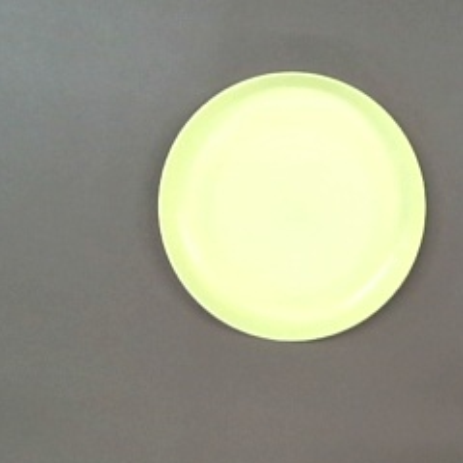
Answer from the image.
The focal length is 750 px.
Q1. Does the yellow plate fit in 4.3 in of space side to side? Return a boolean.
A1. False

Q2. what is distance of the yellow plate to the camera
A rough figure will do.
A2. 21 in.

